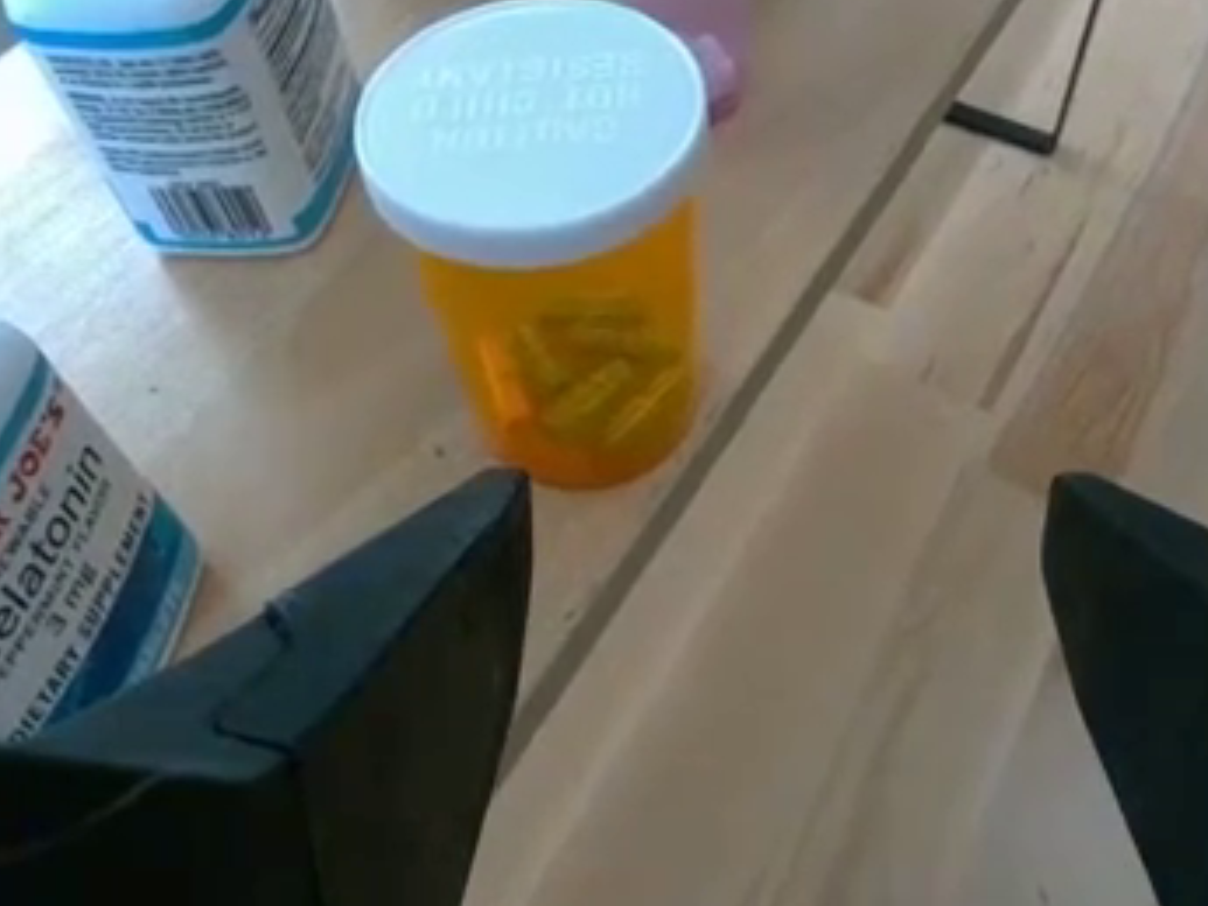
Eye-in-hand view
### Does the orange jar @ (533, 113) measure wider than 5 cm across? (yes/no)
no

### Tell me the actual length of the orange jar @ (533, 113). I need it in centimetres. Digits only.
7.2

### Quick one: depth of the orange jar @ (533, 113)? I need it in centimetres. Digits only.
14.4

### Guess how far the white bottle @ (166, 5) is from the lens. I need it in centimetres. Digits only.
17.6

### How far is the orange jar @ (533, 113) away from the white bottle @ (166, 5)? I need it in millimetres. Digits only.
74

